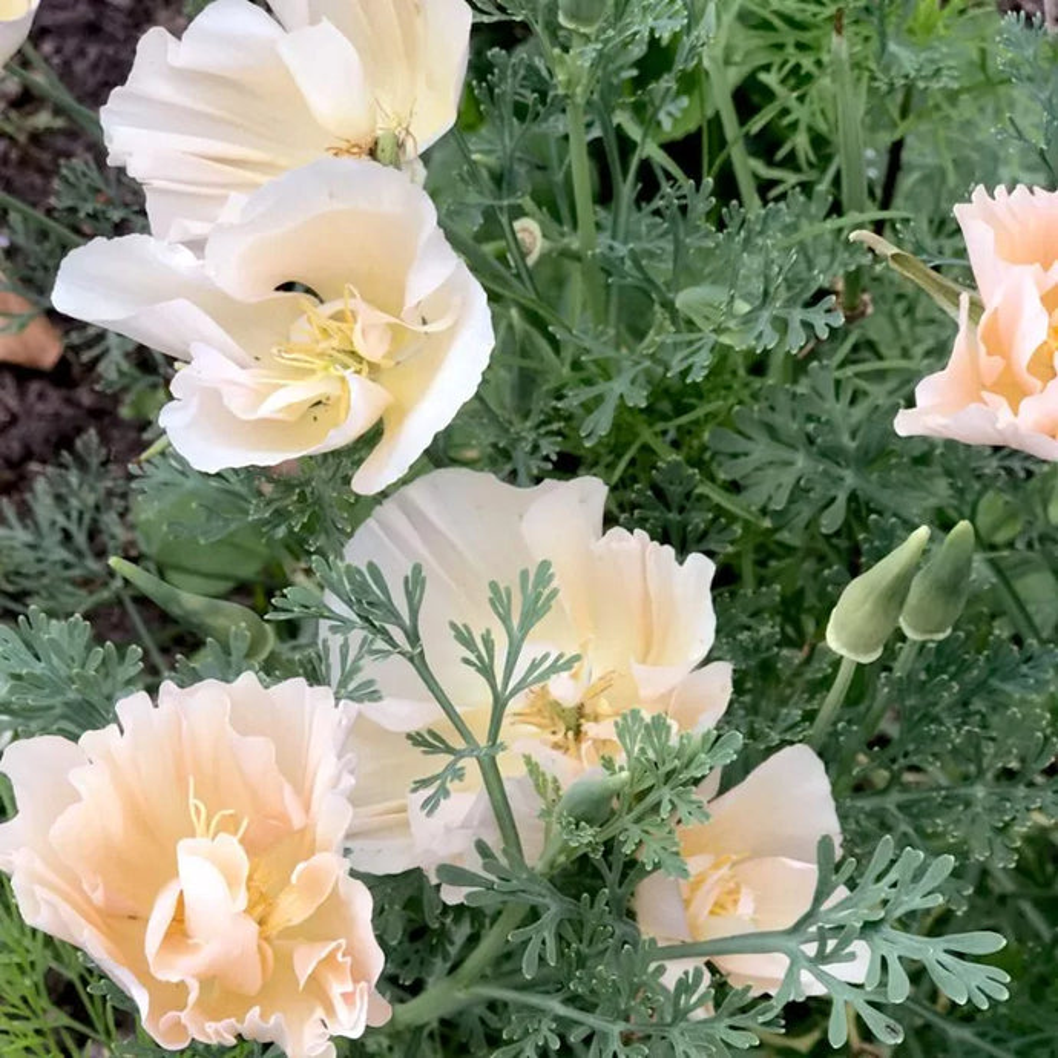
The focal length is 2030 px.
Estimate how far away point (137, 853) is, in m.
0.268
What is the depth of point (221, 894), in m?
0.255
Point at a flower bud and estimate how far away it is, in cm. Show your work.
Location: (201, 611)
Endpoints: (109, 563), (273, 646)
Apparent span = sqrt((273 - 109)**2 + (646 - 563)**2) = 184 px
True span ~ 2.8 cm
Depth = focal length * true span / apparent span = 2030 * 2.8 / 184 = 30.9 cm
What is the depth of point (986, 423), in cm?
26.9
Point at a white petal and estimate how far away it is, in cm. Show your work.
Location: (166, 299)
Endpoints: (59, 272), (285, 330)
Apparent span = sqrt((285 - 59)**2 + (330 - 272)**2) = 233 px
True span ~ 3.3 cm
Depth = focal length * true span / apparent span = 2030 * 3.3 / 233 = 28.8 cm
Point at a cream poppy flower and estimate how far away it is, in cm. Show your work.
Location: (304, 341)
Endpoints: (55, 307), (491, 331)
Apparent span = sqrt((491 - 55)**2 + (331 - 307)**2) = 437 px
True span ~ 6.2 cm
Depth = focal length * true span / apparent span = 2030 * 6.2 / 437 = 28.8 cm
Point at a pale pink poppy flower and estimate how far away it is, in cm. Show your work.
Location: (584, 620)
Endpoints: (351, 859), (624, 531)
Apparent span = sqrt((624 - 351)**2 + (859 - 531)**2) = 427 px
True span ~ 6.3 cm
Depth = focal length * true span / apparent span = 2030 * 6.3 / 427 = 30.0 cm
